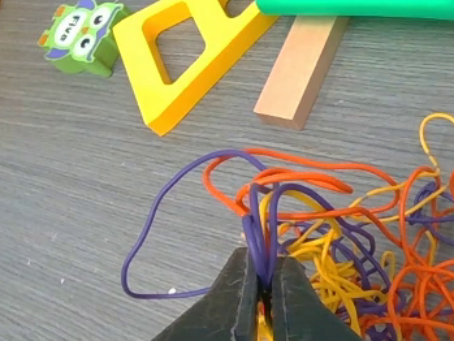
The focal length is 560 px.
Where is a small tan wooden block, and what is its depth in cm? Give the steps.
Position in the image: (290, 93)
Endpoints: (277, 57), (324, 77)
Span in the image = √((324 - 277)² + (77 - 57)²) = 51 px
Actual span ≈ 2.9 cm
Depth = focal length · actual span / span in the image = 560 · 2.9 / 51 = 31.8 cm
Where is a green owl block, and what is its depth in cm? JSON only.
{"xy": [80, 43], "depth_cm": 38.4}
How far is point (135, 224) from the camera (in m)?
0.323
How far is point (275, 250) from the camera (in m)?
0.133
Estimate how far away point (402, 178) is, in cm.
26.2
